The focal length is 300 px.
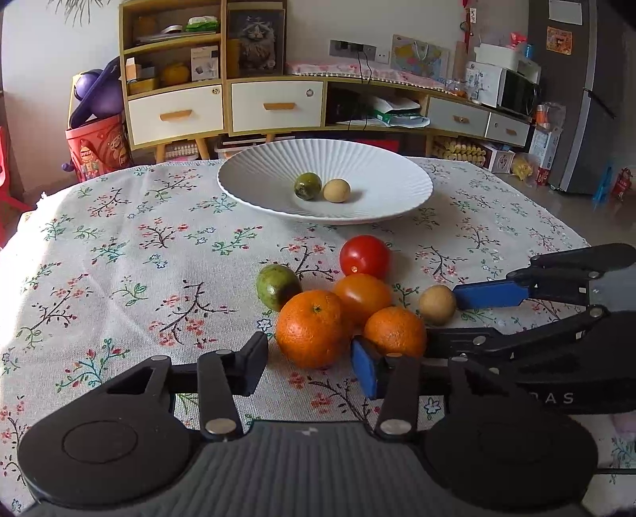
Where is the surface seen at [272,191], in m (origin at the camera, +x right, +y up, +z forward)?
(-0.037, 0.080, 0.286)

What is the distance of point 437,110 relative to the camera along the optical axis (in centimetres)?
118.9

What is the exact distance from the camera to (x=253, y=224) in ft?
0.860

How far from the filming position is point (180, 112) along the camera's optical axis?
88.8 centimetres

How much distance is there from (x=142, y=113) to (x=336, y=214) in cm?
98.7

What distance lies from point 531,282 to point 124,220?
0.352 m

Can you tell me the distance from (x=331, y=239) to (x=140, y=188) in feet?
0.787

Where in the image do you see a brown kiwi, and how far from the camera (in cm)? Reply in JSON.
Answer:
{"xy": [437, 304], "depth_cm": 16.9}

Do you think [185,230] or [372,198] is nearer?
[185,230]

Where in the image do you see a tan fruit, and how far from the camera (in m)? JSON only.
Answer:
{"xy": [337, 191], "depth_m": 0.282}

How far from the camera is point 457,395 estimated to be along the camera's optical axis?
70mm

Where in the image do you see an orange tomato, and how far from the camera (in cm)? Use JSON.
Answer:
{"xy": [361, 294], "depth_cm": 17.1}

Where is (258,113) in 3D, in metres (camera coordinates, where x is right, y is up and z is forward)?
(-0.190, 0.599, 0.993)

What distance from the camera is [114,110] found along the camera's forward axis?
0.811 metres

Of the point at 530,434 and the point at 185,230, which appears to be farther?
the point at 185,230

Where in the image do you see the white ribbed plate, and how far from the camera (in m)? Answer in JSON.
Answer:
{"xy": [381, 179], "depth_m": 0.306}

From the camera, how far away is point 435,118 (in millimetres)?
1215

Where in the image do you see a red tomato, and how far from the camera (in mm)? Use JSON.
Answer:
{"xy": [364, 257], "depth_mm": 194}

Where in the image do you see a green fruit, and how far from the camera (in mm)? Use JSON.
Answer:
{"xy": [307, 186], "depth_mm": 282}

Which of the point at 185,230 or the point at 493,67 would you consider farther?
the point at 493,67

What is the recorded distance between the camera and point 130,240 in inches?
9.13

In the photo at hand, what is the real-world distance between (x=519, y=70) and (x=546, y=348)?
1.942 m

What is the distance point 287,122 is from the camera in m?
1.054
